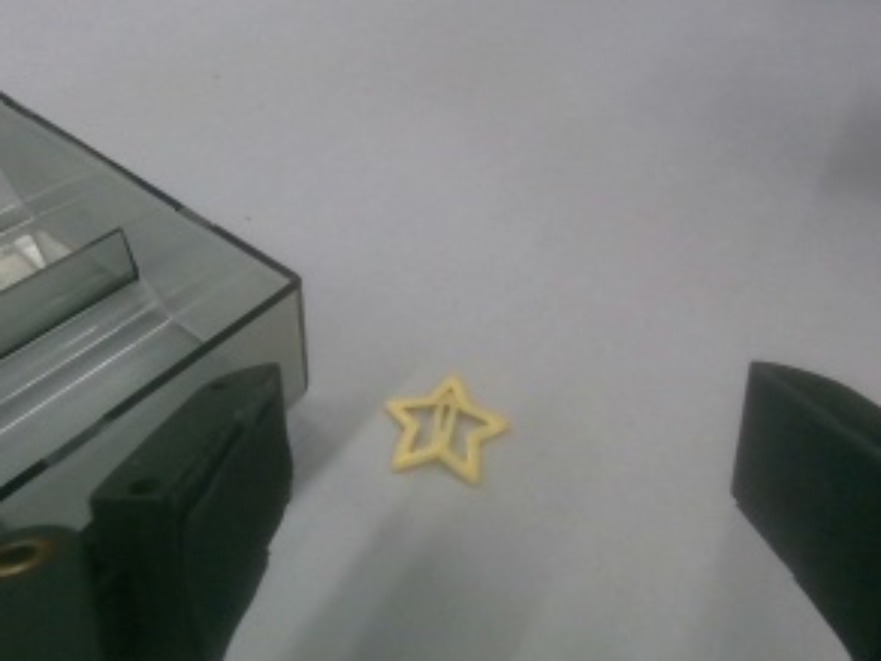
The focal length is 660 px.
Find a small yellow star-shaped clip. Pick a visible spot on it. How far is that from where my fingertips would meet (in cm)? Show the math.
Where the fingertips would meet: pixel (505, 406), depth: about 11.4 cm
Small yellow star-shaped clip: pixel (448, 405), depth: about 16.4 cm
Ahead = object depth - fingertip depth = 16.4 - 11.4 = 5.0 cm
Right of the fingertips: about -1.0 cm
Down from the fingertips: about 0.3 cm
Total distance = sqrt(ahead^2 + right^2 + down^2) = sqrt(5.0^2 + (-1.0)^2 + 0.3^2) = 5.1 cm
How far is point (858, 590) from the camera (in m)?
0.07
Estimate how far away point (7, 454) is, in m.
0.14
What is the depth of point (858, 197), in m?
0.24
